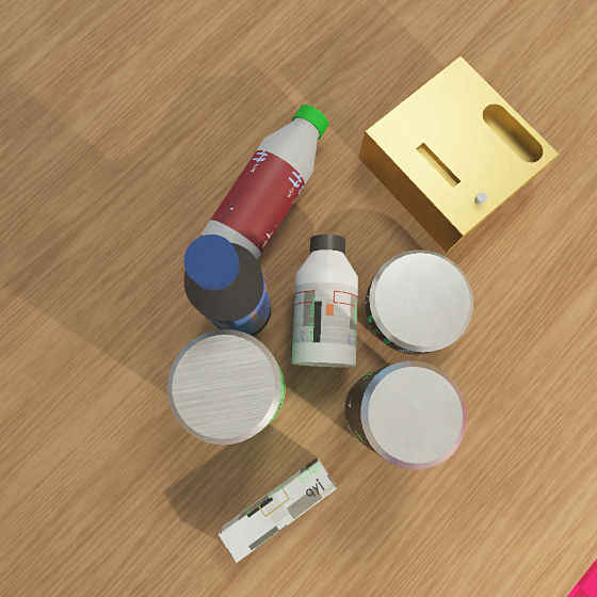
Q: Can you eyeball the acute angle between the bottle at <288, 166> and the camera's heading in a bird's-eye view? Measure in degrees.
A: 31
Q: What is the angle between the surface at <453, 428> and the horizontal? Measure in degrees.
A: 0
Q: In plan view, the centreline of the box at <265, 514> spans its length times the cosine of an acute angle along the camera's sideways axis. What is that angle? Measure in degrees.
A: 35
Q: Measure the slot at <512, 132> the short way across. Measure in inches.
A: 0.9
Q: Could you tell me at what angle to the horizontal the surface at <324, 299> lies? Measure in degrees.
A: 5
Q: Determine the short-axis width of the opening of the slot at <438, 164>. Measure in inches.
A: 0.4
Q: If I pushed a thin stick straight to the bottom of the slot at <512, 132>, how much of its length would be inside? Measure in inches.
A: 0.7
